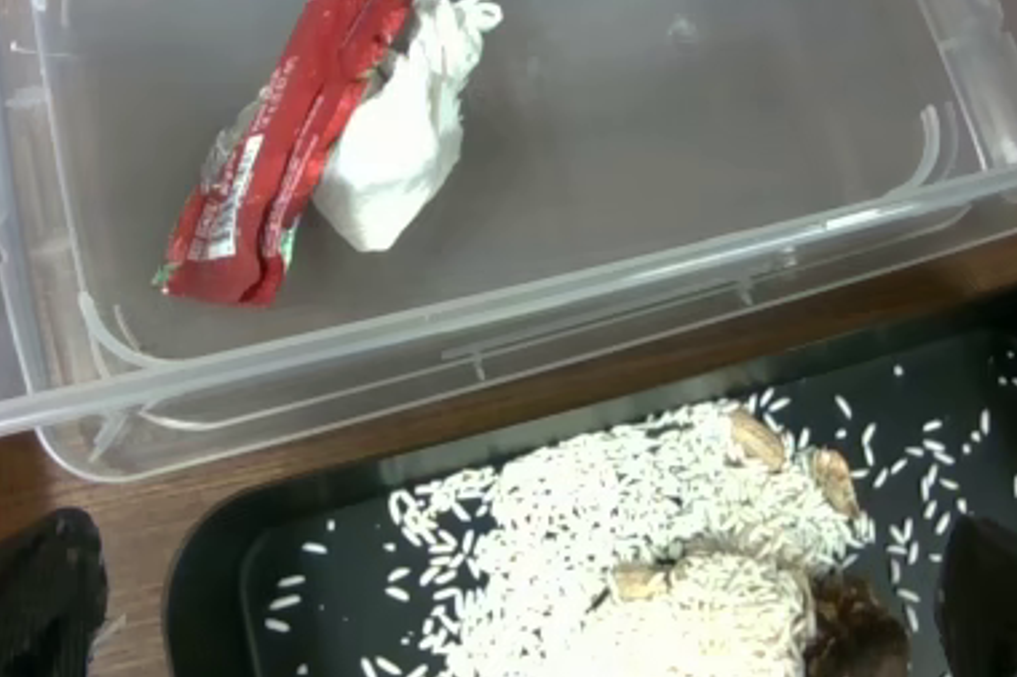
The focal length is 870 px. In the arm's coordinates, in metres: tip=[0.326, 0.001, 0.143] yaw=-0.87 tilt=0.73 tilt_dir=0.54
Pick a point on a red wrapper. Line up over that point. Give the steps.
Red wrapper: pixel (226, 260)
Where the gripper would land: (439, 518)
Error right in the image ≈ -0.055 m
Error up in the image ≈ 0.059 m
Image right, in the arm's axes = (cos(yaw), sin(yaw)) = (cos(-0.87), sin(-0.87)) = (0.645, -0.764)
Image up, in the arm's axes = (-sin(yaw), cos(yaw)) = (0.764, 0.645)
Move = error right · image right + error up · image up = -0.055 · (0.645, -0.764) + 0.059 · (0.764, 0.645) = (0.010, 0.080) m
Target = tip + move = (0.326, 0.001) + (0.010, 0.080) = (0.336, 0.081) m
Length of the move = √(0.010² + 0.080²) = 0.081 m
Already lined up (within 0.02 m)? 0.081 ≥ 0.02, so no
